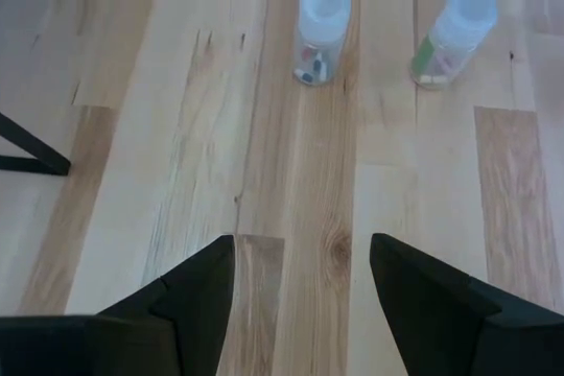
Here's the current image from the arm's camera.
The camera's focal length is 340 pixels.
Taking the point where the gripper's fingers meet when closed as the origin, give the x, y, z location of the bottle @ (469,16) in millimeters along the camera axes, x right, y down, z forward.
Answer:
(111, -127, 96)
